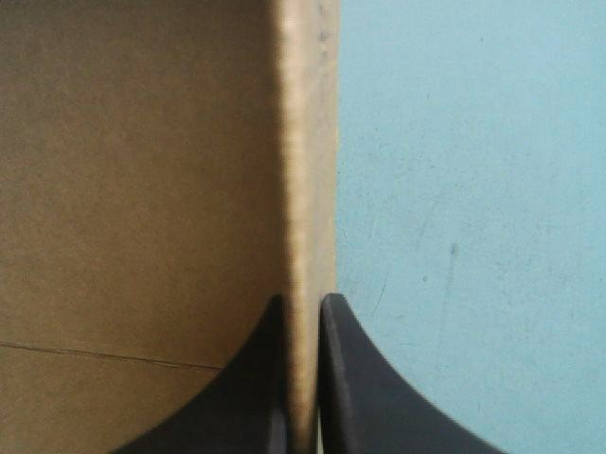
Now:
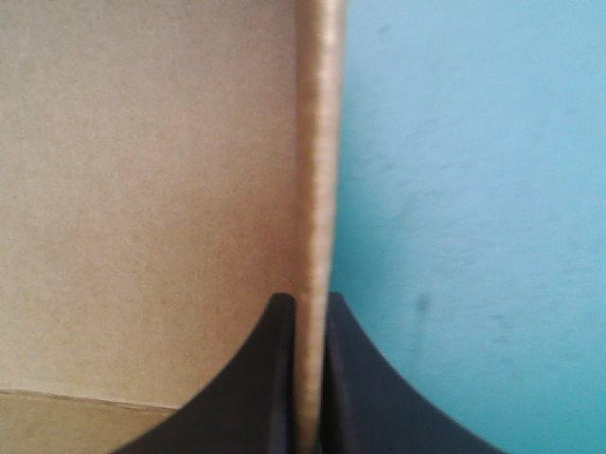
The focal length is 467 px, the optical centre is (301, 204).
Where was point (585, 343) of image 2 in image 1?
[558, 290]
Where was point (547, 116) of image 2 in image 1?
[537, 155]
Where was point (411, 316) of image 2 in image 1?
[456, 257]
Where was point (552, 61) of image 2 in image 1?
[540, 127]
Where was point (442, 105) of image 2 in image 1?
[481, 138]
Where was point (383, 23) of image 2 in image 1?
[452, 89]
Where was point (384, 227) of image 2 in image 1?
[444, 200]
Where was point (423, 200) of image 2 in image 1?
[467, 188]
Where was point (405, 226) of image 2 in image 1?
[456, 202]
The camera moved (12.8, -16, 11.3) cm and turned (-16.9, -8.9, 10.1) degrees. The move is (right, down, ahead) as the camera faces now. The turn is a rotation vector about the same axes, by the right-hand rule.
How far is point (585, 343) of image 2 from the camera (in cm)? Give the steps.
Match in image 1: (558, 290)
Lens distortion: small
With the camera's turn undone = (558, 290) rotated by (16.9, 8.9, -10.1) degrees = (664, 95)
Shift in y = 95 − 343 = -248 px
Pixels from centre = 95 − 204 = -109 px
Depth = (focal length × move down − pixels from centre × move ahead) / shift = (467 × (-16) − (-109) × 11.3) / (-248) = (-7472 − (-1231.7)) / (-248) = -6240.3 / (-248) = 25.2 cm
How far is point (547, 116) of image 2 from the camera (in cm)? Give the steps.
Match in image 1: (537, 155)
Lens distortion: small
With the camera's turn undone = (537, 155) rotated by (16.9, 8.9, -10.1) degrees = (638, -65)
Shift in y = -65 − 116 = -181 px
Pixels from centre = -65 − 204 = -269 px
Depth = (focal length × move down − pixels from centre × move ahead) / shift = (467 × (-16) − (-269) × 11.3) / (-181) = (-7472 − (-3039.7)) / (-181) = -4432.3 / (-181) = 24.5 cm
